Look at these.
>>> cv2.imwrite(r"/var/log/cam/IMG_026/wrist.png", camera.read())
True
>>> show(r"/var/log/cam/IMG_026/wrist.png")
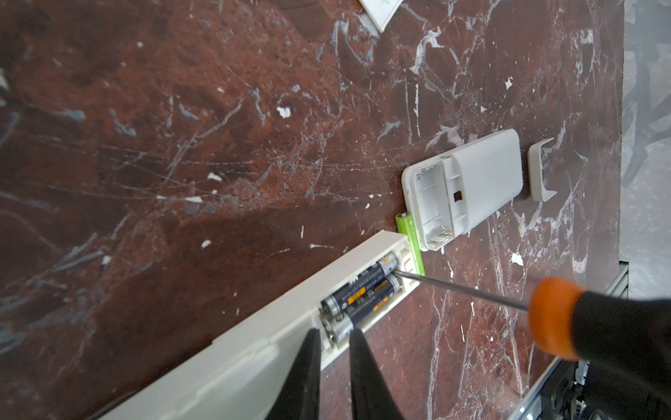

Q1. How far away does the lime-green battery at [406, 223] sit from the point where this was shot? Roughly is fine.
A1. Maybe 14 cm.

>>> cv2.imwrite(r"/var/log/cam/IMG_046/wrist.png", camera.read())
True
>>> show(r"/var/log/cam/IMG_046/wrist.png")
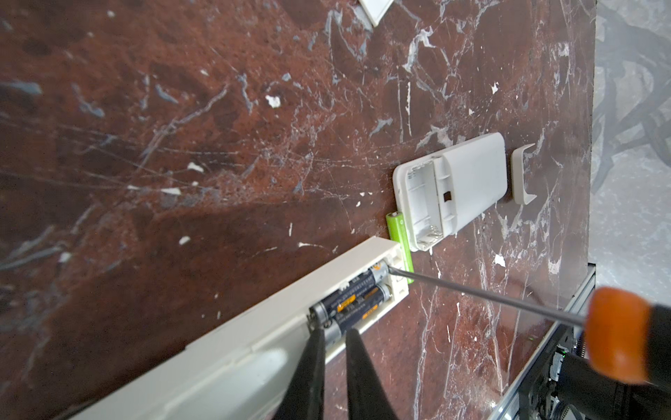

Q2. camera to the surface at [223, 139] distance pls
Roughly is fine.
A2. Somewhere near 9 cm.

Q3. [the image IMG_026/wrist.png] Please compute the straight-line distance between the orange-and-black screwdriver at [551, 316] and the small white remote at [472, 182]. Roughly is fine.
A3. I get 12 cm.

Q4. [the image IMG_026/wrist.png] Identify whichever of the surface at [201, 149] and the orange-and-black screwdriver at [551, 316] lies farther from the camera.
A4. The surface at [201, 149] is further away.

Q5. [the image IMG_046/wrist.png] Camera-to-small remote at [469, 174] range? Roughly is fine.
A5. 17 cm, roughly.

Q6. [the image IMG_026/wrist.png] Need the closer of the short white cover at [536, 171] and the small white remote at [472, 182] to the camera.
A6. The closer one is the small white remote.

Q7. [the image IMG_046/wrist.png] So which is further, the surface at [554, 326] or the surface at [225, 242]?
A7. I think the surface at [554, 326].

